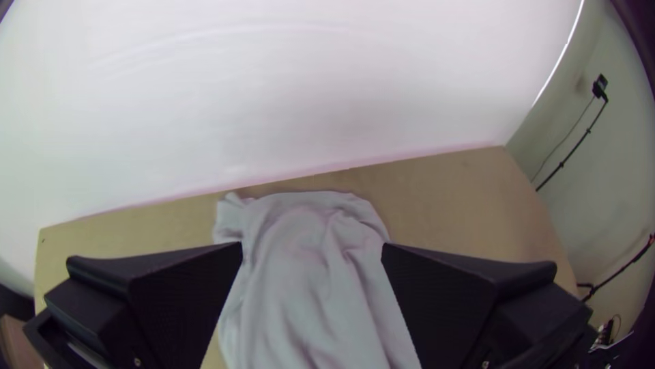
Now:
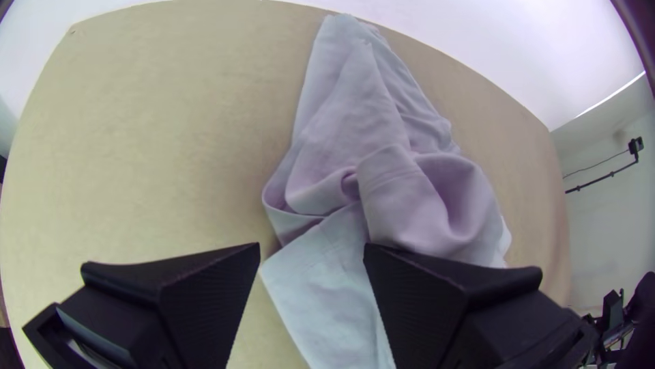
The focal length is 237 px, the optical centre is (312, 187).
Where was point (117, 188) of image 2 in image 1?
out of view
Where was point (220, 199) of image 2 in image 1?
out of view
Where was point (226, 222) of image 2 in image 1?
out of view
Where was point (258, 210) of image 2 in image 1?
out of view
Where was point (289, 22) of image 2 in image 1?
[183, 227]
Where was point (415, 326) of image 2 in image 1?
on the gripper
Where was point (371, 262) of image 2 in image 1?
on the gripper
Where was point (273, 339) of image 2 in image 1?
out of view
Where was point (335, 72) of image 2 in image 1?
hidden
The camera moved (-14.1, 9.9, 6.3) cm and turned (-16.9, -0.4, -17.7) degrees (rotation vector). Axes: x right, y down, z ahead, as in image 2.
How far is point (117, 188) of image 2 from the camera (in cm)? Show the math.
Match in image 1: out of view, so can't triangulate
Depth ≈ 12.9 cm
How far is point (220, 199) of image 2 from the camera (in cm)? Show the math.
Match in image 1: out of view, so can't triangulate
Depth ≈ 15.2 cm
